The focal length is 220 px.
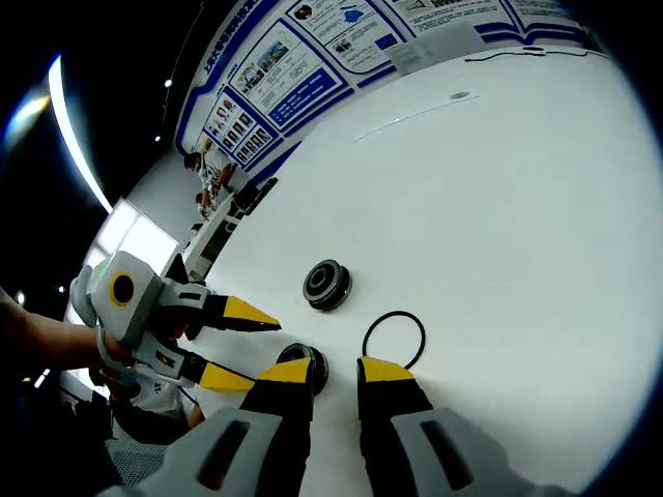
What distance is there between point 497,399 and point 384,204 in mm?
198

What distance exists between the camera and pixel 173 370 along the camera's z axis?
118mm

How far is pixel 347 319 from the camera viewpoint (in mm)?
163

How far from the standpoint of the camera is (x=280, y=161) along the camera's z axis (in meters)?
3.012

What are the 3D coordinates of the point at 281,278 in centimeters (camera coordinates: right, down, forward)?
(-6.7, 2.7, 26.5)

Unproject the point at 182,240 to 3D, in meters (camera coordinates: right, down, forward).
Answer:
(-3.013, -0.299, 3.560)

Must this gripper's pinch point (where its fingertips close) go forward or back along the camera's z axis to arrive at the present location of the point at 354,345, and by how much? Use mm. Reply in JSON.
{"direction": "forward", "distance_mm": 19}

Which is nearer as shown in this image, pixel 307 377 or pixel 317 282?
pixel 307 377

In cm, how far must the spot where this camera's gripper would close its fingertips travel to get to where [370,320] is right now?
3.5

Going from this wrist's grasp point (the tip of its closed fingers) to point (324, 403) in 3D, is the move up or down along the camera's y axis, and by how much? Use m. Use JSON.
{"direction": "down", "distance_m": 0.041}

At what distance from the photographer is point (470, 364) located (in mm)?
89

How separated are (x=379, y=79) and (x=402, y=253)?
2.207 meters

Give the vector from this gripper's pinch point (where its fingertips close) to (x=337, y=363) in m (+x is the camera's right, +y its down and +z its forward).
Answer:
(-0.003, 0.015, 0.018)

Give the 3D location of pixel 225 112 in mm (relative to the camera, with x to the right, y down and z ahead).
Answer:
(-1598, -2079, 2375)

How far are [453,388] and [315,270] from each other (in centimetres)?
14.5

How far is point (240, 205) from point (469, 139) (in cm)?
227.5

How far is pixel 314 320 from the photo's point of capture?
0.185 m

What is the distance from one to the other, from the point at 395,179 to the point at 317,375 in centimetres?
21.3

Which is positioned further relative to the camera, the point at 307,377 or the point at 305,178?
the point at 305,178

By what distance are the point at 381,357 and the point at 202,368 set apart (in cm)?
13.0

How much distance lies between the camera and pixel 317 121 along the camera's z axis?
2237 mm

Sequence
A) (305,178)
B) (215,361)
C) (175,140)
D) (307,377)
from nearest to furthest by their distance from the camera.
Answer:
(307,377), (215,361), (305,178), (175,140)

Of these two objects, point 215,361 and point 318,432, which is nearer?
point 318,432

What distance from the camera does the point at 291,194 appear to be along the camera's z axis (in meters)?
0.456

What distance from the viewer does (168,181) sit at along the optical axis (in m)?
3.333

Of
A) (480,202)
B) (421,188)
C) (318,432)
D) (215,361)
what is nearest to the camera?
(318,432)

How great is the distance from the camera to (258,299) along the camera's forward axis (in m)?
0.272
